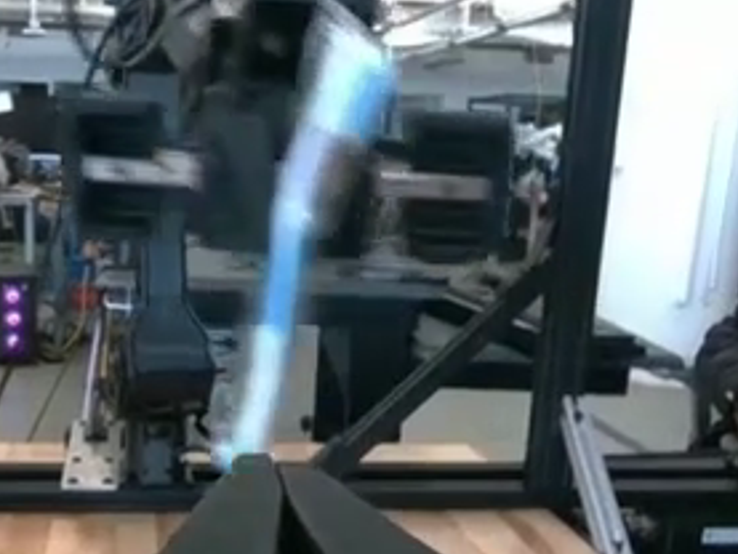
Between the surface at (283, 494) and the surface at (182, 169), the one lying at greater depth is the surface at (182, 169).
Between the surface at (201, 528) and the surface at (534, 526), the one lying at greater depth is the surface at (534, 526).
Between the surface at (161, 195) and the surface at (97, 446), the one lying at greater depth is the surface at (97, 446).
The surface at (161, 195) lies at a distance from the surface at (97, 446) of about 466 millimeters.
